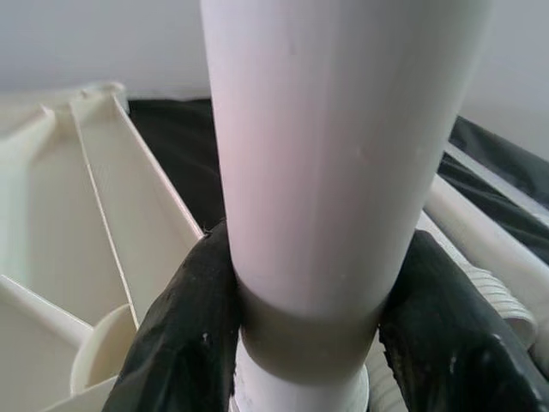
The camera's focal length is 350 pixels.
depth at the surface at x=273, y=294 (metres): 0.06
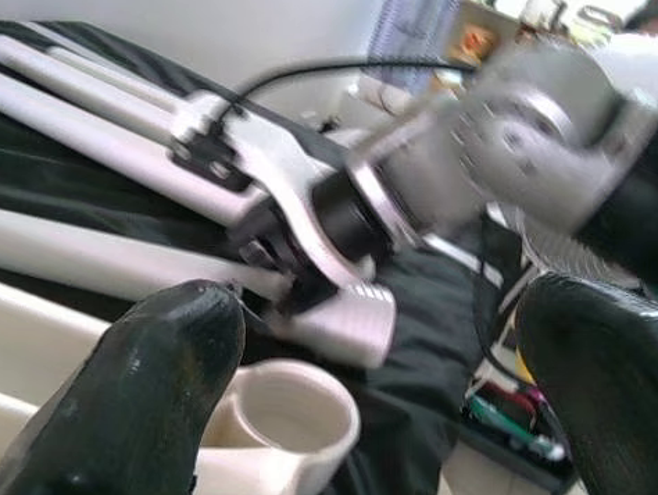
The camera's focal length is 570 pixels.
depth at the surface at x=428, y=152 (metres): 0.24
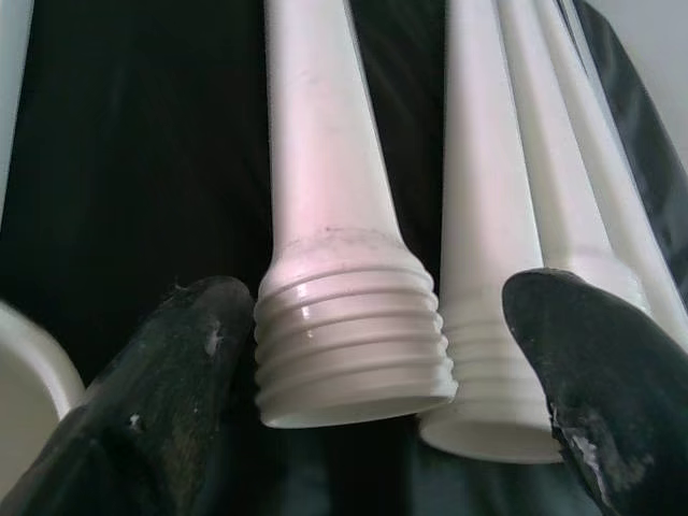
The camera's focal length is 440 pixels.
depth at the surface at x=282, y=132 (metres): 0.14
